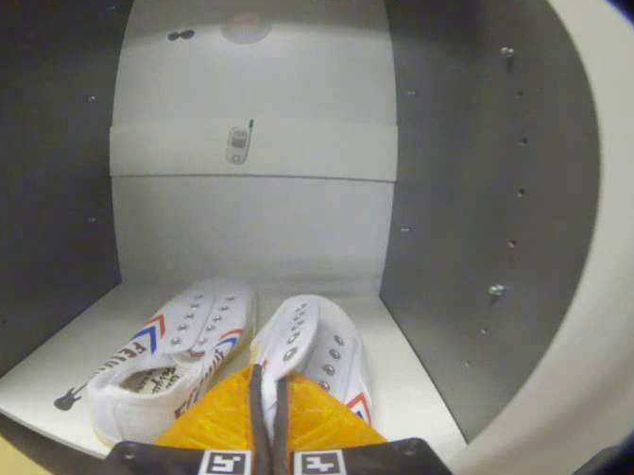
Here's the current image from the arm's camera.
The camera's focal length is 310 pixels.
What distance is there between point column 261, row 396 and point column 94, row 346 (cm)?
Approximately 19.7 centimetres.
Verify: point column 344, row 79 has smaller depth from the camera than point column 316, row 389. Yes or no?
No.
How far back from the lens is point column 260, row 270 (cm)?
Approximately 37.1 centimetres.
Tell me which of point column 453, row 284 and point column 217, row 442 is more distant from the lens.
Point column 453, row 284.
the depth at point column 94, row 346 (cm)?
Approximately 20.4 centimetres.
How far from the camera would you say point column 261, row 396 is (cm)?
Approximately 11.1 centimetres.
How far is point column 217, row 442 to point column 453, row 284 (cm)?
Approximately 19.2 centimetres.
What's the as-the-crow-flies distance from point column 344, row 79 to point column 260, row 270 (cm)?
Approximately 28.4 centimetres.
